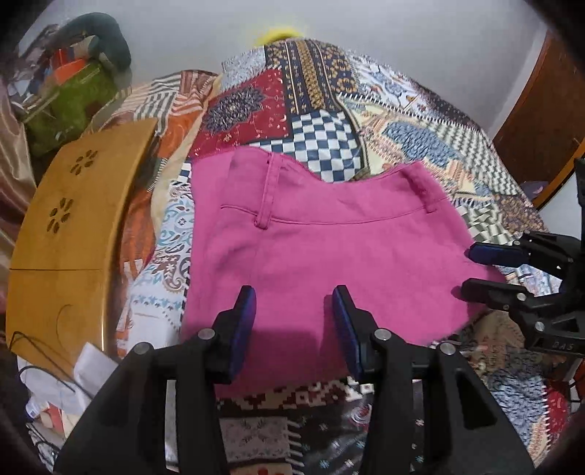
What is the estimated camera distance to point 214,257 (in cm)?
11.7

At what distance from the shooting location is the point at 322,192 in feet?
0.538

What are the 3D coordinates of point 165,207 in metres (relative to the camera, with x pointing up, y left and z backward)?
(0.029, 0.132, -0.203)

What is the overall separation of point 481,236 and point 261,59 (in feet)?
1.682

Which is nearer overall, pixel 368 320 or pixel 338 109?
pixel 368 320

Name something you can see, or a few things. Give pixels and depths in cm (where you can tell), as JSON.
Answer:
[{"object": "wooden lap table", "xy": [73, 234]}, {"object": "pink pants", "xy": [322, 248], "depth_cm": 13.7}, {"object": "patchwork bedspread", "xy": [420, 138], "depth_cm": 27.7}]

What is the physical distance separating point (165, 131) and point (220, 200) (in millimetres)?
475

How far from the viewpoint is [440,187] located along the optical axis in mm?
172

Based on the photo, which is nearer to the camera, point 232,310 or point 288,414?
point 232,310

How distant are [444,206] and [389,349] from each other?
6.15 inches

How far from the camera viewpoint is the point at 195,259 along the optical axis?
122 millimetres

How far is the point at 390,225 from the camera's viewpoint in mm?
162

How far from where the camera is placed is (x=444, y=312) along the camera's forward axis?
0.123m

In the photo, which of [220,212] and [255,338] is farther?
[220,212]

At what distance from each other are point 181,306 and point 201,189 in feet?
0.272

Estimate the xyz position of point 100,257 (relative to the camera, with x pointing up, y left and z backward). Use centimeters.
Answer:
(-2.9, 25.6, -21.5)

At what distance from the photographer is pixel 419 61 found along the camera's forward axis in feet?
2.865

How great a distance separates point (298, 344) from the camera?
10.6 centimetres
